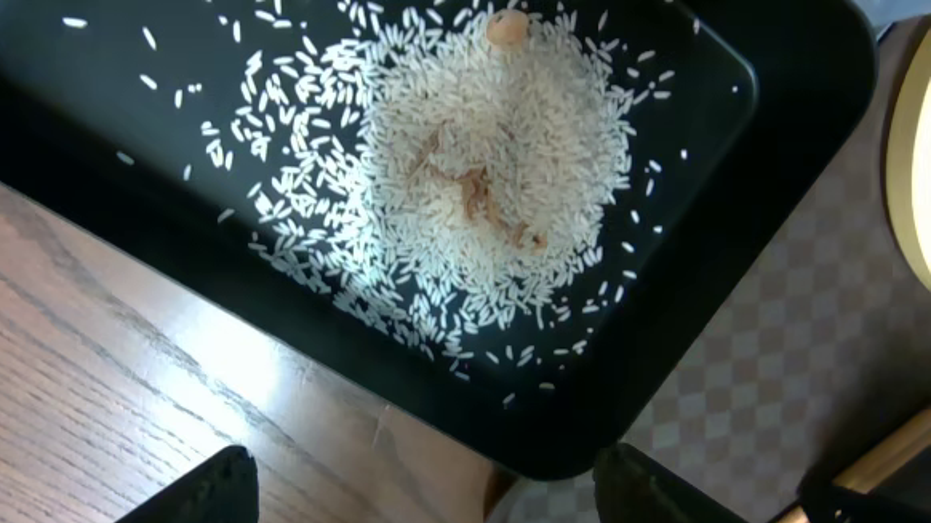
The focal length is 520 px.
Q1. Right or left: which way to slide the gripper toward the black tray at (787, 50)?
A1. right

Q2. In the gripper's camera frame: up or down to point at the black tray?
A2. up

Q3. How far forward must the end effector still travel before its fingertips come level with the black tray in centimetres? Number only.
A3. 13.3

